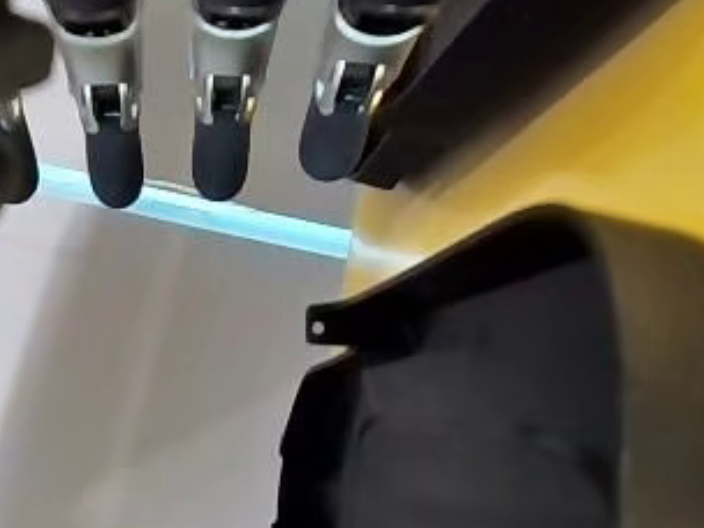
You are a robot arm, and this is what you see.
Along the camera's viewing axis, pixel 631,126 is 0.229 meters out.
For pixel 702,3 versus pixel 672,387, the deeper object is pixel 702,3.
From pixel 672,387 to pixel 656,353 it is 0.006 meters.
In this image, the depth of pixel 211,15 is roughly 0.139 meters.
